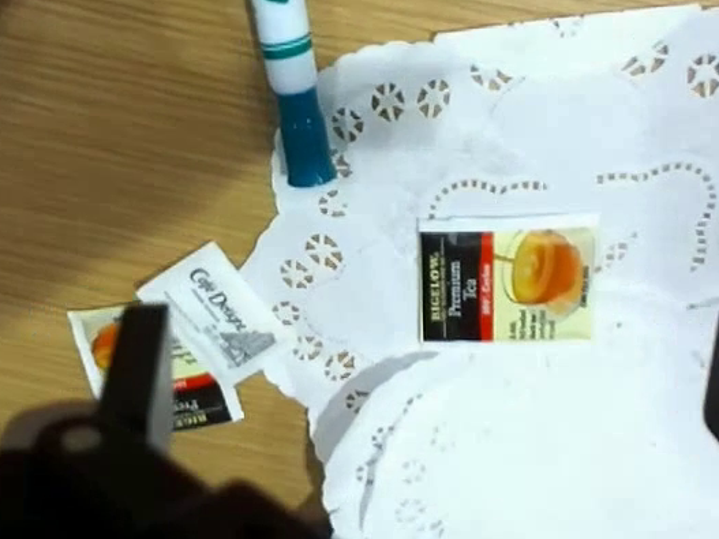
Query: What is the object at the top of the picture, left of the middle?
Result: It is a marker with a white body and a blue-green cap.
Query: As seen in the photo, which lies farther from the camera: the surface at (149, 47) or the surface at (148, 311)?
Result: The surface at (149, 47).
Query: closest to cam between the surface at (284, 38) and the small white packet near (216, 310)?
Result: The surface at (284, 38).
Query: Estimate the camera's range to the surface at (667, 201). Report lengths in centimetres.
Result: 37 cm.
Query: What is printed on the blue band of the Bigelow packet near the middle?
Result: The band is red, not blue; its small print is hard to read.
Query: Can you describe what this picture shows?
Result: A wooden table seen from above holds lacy white paper doilies, a marker, two Bigelow tea packets and a white Café Delight packet, with dark gripper parts at the edges.
